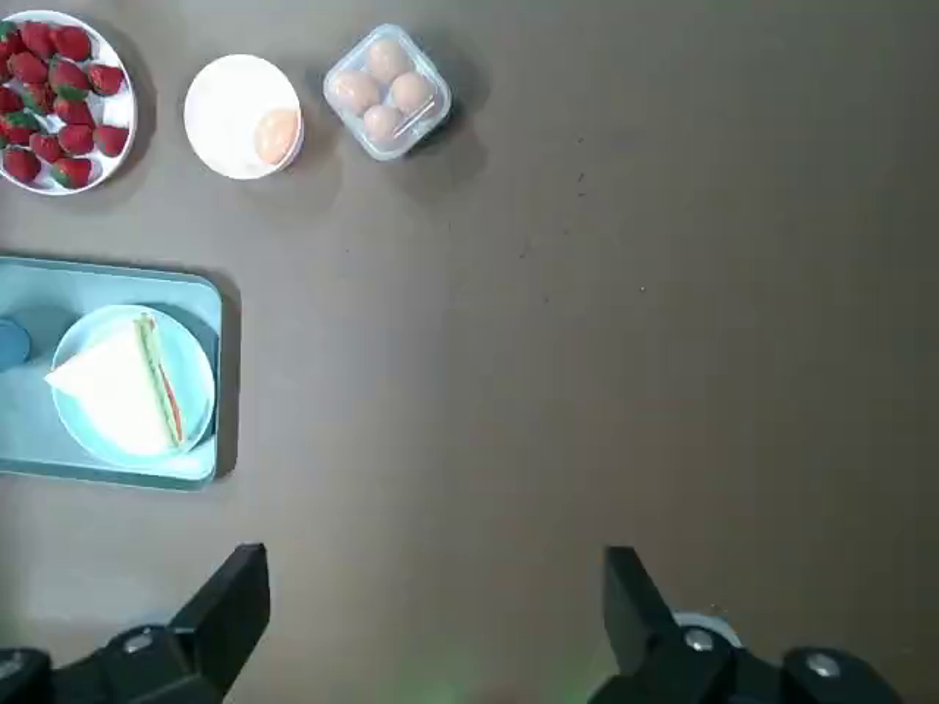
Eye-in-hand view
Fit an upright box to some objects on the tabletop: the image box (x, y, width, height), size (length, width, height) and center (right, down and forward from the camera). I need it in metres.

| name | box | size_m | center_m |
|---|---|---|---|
| clear plastic egg carton | [323, 25, 129, 136] | [0.101, 0.101, 0.057] | [-0.078, -0.253, 0.569] |
| white plate | [183, 54, 121, 126] | [0.118, 0.115, 0.038] | [-0.228, -0.239, 0.587] |

